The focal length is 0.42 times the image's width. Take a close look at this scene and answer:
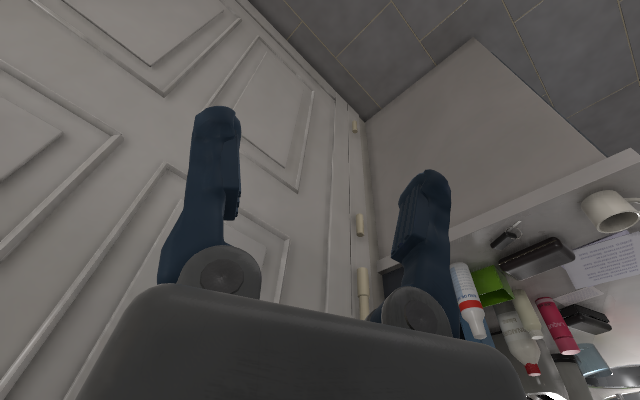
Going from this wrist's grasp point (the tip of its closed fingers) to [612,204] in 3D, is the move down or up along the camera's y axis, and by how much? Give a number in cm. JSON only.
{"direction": "down", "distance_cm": 2.6}

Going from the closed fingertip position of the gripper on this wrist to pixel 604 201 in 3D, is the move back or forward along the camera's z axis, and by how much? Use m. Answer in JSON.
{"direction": "forward", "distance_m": 0.441}

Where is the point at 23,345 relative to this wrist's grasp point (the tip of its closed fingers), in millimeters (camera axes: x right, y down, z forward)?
(-306, 166, 168)

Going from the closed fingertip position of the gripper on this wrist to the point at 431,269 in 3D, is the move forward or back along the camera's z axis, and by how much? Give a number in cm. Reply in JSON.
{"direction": "back", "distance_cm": 3.5}

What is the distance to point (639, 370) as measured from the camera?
4.851 ft

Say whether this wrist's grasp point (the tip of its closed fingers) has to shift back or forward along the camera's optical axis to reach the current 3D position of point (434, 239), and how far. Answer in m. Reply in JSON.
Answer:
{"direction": "back", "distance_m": 0.026}

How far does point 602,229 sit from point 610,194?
7.3cm

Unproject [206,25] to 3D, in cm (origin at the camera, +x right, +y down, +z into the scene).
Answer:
(-33.8, -51.9, 84.4)

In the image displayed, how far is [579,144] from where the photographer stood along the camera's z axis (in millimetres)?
643

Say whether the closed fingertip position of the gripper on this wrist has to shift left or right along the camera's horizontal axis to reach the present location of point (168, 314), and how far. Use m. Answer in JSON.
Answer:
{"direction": "left", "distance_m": 0.026}

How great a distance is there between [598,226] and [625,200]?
0.224 ft

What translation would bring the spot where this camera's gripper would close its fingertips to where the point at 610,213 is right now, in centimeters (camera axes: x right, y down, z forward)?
(55.5, 4.3, 42.3)

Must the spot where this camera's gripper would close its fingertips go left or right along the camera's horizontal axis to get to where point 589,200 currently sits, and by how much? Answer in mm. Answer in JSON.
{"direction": "right", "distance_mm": 554}

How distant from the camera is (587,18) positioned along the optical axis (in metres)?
1.128

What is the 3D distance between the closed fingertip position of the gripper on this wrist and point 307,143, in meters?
0.835

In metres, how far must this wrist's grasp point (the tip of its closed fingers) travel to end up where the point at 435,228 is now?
0.051

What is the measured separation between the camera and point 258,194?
2.131ft

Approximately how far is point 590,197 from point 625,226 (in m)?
0.080

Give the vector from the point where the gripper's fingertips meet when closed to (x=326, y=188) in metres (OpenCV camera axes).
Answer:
(0.017, -0.019, 0.762)

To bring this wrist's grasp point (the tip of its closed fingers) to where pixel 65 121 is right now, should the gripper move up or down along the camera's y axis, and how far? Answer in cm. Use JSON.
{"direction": "up", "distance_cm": 10.0}
